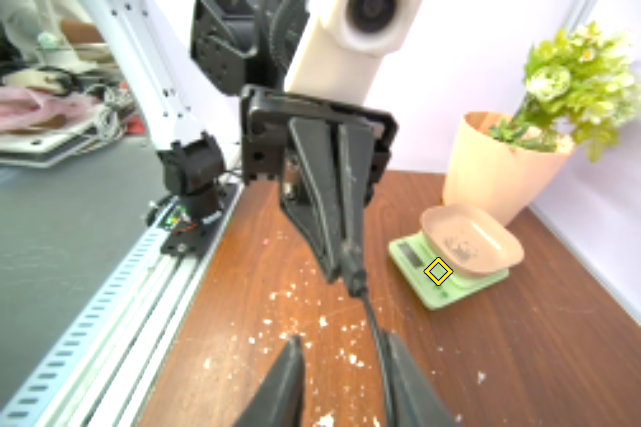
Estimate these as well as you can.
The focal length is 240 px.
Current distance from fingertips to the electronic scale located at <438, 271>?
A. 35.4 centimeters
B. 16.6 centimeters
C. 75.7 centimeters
A
